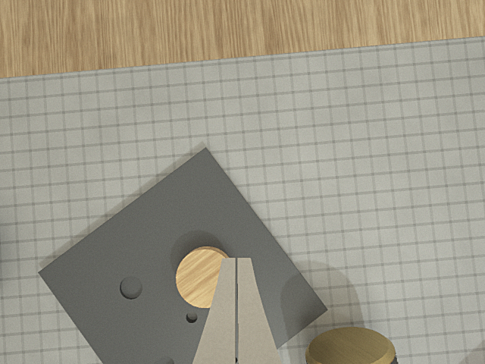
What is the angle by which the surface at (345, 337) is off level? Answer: ~90 deg
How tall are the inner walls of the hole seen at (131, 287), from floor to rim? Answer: ~0.4 cm
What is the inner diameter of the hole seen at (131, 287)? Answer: ~2.2 cm
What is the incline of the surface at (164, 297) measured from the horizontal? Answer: ~0 deg
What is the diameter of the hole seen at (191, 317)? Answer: ~1.1 cm
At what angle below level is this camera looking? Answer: ~87 deg
